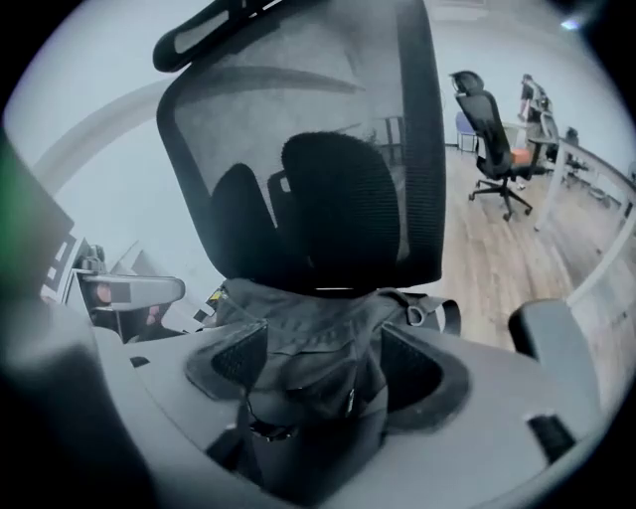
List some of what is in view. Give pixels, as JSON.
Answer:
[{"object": "bag", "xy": [318, 313]}, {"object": "backrest", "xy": [307, 150]}]

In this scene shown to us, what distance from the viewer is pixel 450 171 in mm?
1400

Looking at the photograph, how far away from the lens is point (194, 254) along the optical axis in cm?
86.3
